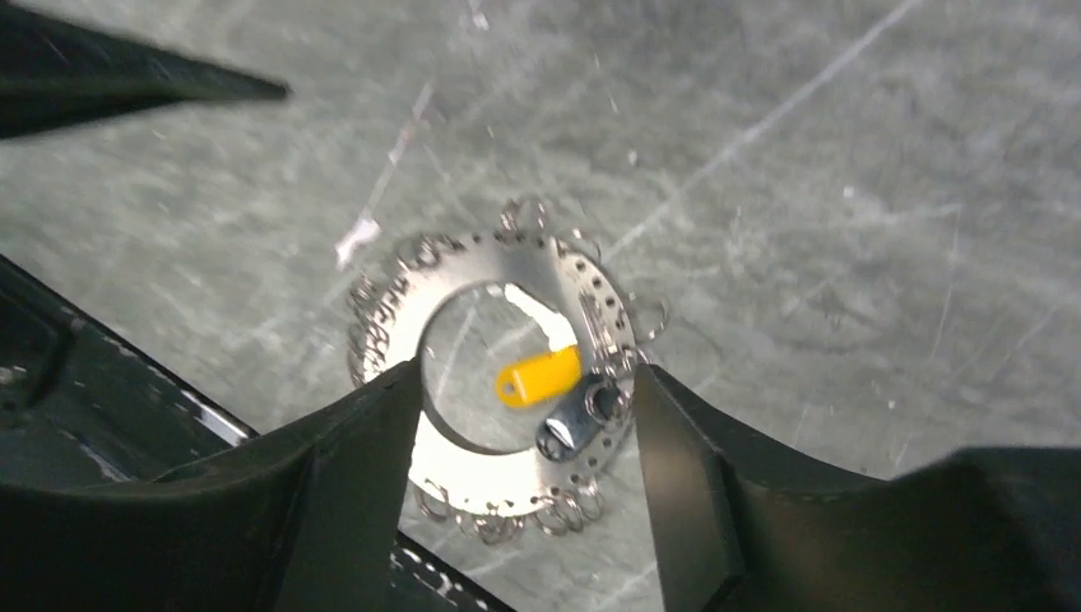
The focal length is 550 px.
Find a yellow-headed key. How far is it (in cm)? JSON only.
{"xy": [537, 376], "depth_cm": 26.4}
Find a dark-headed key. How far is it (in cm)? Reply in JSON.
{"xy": [579, 418], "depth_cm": 26.5}
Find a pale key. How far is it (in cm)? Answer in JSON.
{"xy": [543, 320], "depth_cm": 27.5}
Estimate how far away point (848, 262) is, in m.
0.248
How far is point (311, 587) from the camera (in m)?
0.081
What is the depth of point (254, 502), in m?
0.066
